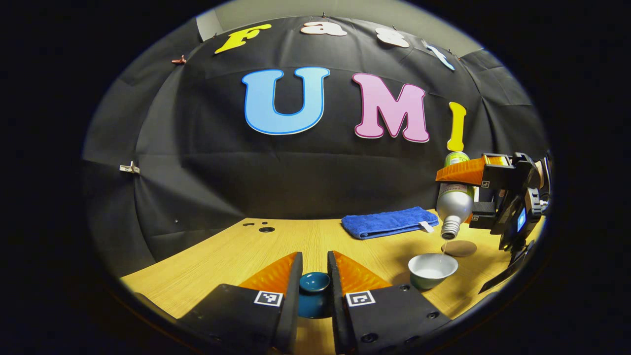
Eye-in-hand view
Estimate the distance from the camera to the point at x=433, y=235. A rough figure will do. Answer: 0.34m.
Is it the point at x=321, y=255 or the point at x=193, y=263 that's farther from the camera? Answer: The point at x=321, y=255.
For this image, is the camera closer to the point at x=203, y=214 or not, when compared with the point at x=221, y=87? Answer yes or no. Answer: No.
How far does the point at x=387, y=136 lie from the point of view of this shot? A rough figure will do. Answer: 0.55m.
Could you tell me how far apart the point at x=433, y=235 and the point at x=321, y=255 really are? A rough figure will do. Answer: 0.33m.
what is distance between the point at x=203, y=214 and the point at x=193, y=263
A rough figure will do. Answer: 0.38m.
